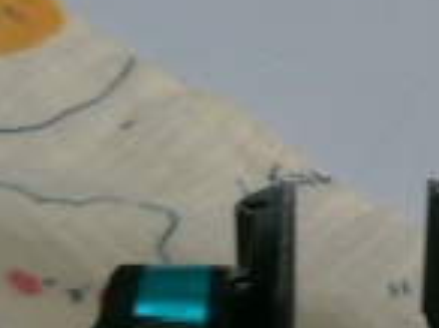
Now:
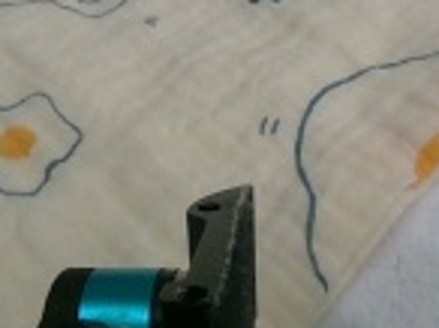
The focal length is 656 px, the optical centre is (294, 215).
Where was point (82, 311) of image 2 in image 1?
on the gripper
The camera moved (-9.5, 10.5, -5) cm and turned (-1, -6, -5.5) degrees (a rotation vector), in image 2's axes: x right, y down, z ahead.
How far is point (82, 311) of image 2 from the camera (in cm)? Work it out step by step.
In image 1: it moves with the camera, so can't triangulate
Estimated depth ≈ 7.8 cm
